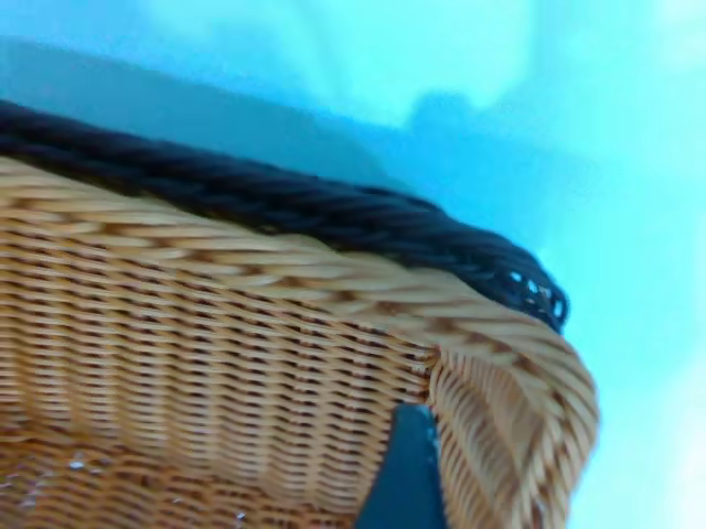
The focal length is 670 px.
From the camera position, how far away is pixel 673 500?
36.9cm

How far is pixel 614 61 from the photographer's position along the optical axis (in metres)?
0.297

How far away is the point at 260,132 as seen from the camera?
1.066 feet

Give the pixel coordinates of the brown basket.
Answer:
(221, 364)

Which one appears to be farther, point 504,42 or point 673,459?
point 673,459

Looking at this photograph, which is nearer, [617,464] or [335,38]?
[335,38]

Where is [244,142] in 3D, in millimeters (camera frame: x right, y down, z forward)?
(-50, -62, 327)

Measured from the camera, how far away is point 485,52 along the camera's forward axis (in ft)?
0.989

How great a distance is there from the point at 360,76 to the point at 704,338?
21.4cm

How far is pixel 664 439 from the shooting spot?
1.181ft

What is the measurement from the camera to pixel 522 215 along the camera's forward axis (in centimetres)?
32.5

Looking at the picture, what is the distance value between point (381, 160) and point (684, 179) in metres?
0.140

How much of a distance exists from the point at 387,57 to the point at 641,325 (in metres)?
0.181

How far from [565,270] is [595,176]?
0.048 m

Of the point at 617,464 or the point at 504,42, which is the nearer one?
the point at 504,42

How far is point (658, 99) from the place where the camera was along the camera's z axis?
300 millimetres

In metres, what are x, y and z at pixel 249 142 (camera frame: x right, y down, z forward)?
(-0.047, -0.062, 0.327)

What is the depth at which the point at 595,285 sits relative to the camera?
0.336 meters
